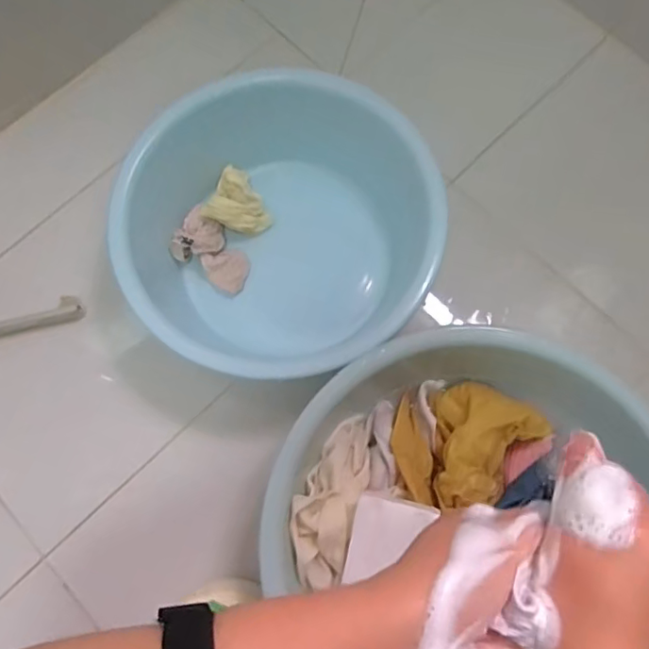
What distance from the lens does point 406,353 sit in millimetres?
492

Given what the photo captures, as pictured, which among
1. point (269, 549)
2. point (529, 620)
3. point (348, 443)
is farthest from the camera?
point (348, 443)

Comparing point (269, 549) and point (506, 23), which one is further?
point (506, 23)

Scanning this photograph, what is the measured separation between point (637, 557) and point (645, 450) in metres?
0.24

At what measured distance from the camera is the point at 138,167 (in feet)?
1.83

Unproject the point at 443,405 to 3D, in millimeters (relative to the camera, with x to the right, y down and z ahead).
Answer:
(110, 75, 524)

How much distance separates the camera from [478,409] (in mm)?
489

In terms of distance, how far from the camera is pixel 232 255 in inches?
24.95

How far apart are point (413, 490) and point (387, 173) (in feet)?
1.06

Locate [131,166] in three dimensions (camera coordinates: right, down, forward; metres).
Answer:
(-0.189, -0.155, 0.555)

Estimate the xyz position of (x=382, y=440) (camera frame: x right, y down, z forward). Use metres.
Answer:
(0.051, 0.102, 0.502)

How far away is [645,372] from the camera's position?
61.0 centimetres

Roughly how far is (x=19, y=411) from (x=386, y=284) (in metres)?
0.47

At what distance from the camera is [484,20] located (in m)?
0.75

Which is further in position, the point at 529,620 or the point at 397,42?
the point at 397,42

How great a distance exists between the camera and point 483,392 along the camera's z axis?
0.50 metres

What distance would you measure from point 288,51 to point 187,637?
70.9 centimetres

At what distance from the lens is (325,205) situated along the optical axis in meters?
0.65

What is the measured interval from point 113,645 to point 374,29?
0.75 metres

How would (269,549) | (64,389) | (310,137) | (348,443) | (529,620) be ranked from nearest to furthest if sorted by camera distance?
(529,620) < (269,549) < (348,443) < (310,137) < (64,389)

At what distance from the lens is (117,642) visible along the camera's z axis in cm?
22.8

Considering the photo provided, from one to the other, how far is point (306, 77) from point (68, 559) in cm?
53.7
